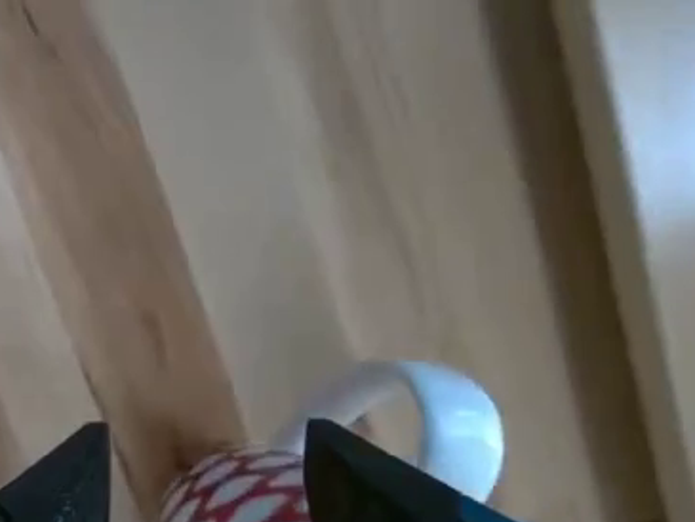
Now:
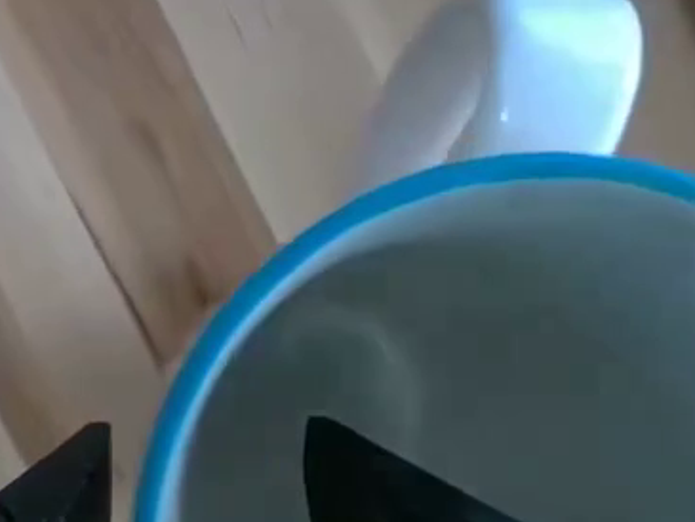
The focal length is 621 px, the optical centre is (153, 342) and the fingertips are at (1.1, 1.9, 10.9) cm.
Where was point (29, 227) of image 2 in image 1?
[42, 384]
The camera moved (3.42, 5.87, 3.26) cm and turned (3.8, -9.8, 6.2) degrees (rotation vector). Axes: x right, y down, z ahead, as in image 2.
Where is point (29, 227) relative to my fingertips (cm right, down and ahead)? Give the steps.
Match in image 1: (42, 384)
Lens distortion: small
With the camera's turn undone = (42, 384) rotated by (-3.8, 9.8, -6.2) degrees = (156, 431)
Shift in y = 431 − 227 = 204 px
Pixels from centre = 431 − 342 = 89 px
Depth = (focal length × move down − pixels from centre × move ahead) / shift = (621 × 5.87 − 89 × 3.26) / 204 = (3645.27 − 290.14) / 204 = 3355.13 / 204 = 16.4 cm
Right of the camera = (x − centre x) × depth / focal length = (29 − 153) × 16.4 / 621 = -3.3 cm
Down from the camera = (y − centre y) × depth / focal length = (227 − 342) × 16.4 / 621 = -3.0 cm
From the fingertips = (right, down, depth) − fingertips = (-3.3, -3.0, 16.4) − (1.1, 1.9, 10.9) = (-4.4, -4.9, 5.5) cm
Between the fingers? no
